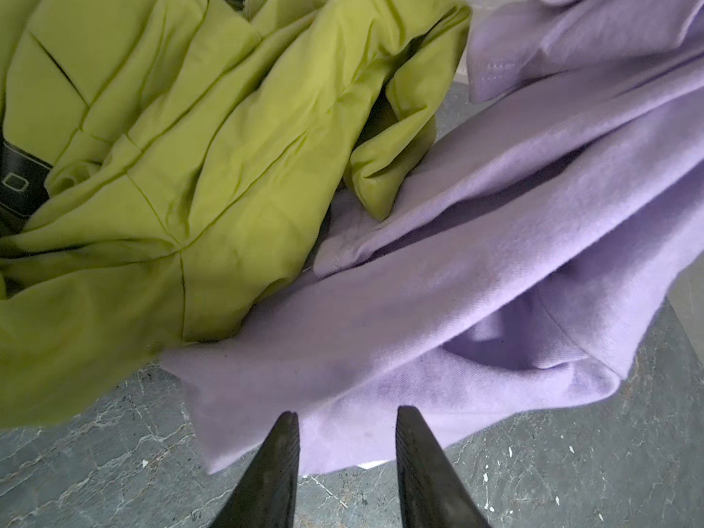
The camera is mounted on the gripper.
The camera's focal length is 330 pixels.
Prompt: Calculate the tool-frame translation, excluding approach, that aligns the gripper with the olive-green garment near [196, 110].
Response: 6.6 centimeters left, then 7.4 centimeters up

Prompt: Compared with the jaws, is the cloth near [474, 308] on the left or the right?
Response: Right

Prompt: Up-down offset from the TCP line to the cloth near [474, 308], per the wrist camera?
Response: 2.3 centimeters up

Prompt: Would moving the gripper 4.8 centimeters in its pointing direction leave it still before the cloth near [474, 308]?
Response: No

Prompt: tcp to the olive-green garment along the approach axis, how far
Response: ~9.3 centimeters

